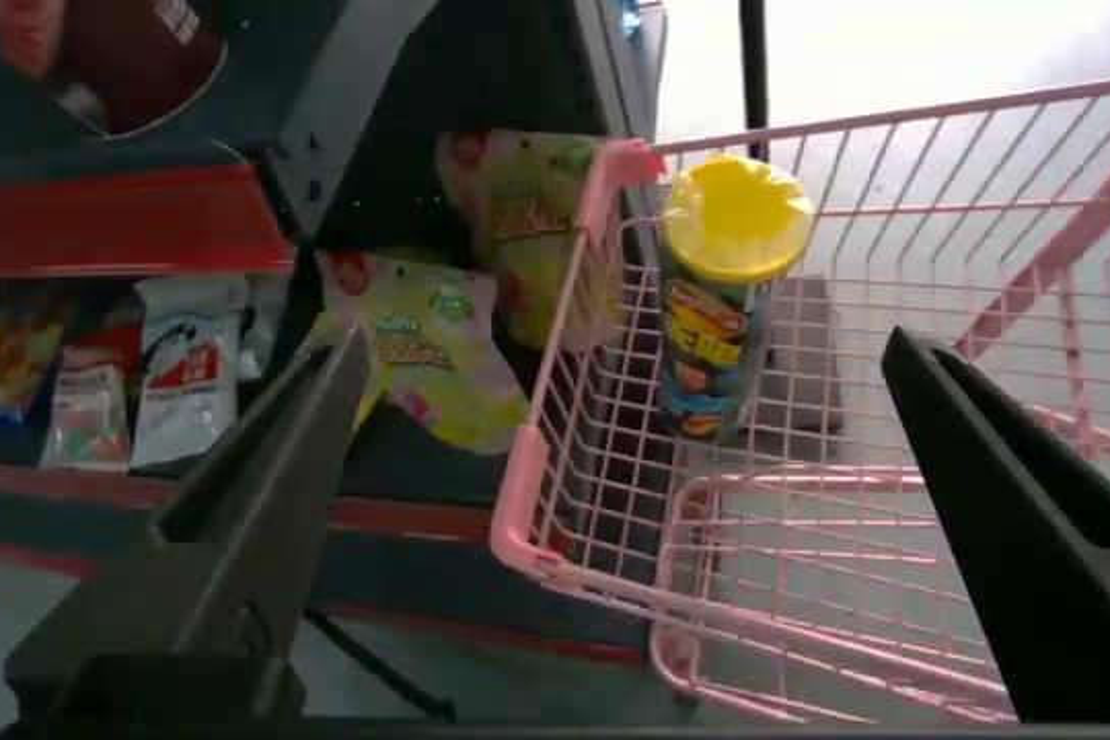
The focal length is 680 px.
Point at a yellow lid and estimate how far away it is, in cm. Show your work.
Location: (741, 208)
Endpoints: (666, 207), (809, 235)
Apparent size = √((809 − 666)² + (235 − 207)²) = 146 px
Actual size ≈ 6.8 cm
Depth = focal length × actual size ÷ apparent size = 680 × 6.8 ÷ 146 = 31.7 cm
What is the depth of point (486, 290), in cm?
48.3
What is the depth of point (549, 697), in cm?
97.7
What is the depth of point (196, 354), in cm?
72.8
